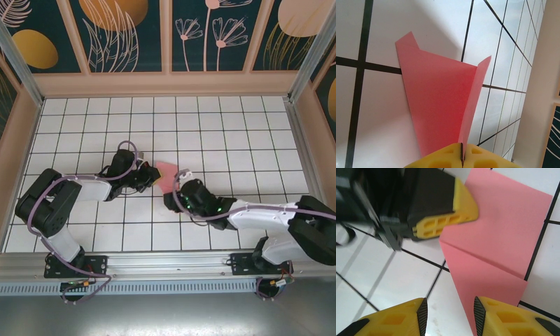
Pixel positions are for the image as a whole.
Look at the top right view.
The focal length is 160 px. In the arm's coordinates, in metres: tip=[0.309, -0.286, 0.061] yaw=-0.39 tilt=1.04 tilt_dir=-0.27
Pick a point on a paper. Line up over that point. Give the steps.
Paper: at (438, 98)
Going straight down, the gripper lands at: (405, 127)
Error right in the image ≈ 0.025 m
Error up in the image ≈ 0.018 m
Image right, in the arm's axes = (cos(yaw), sin(yaw)) = (cos(-0.39), sin(-0.39)) = (0.925, -0.380)
Image up, in the arm's axes = (-sin(yaw), cos(yaw)) = (0.380, 0.925)
Move = error right × image right + error up × image up = 0.025 × (0.925, -0.380) + 0.018 × (0.380, 0.925) = (0.030, 0.007) m
Goal = tip + move = (0.309, -0.286) + (0.030, 0.007) = (0.339, -0.279) m
Length of the move = √(0.030² + 0.007²) = 0.031 m
Lined up before moving (within 0.02 m)? 0.031 ≥ 0.02, so no
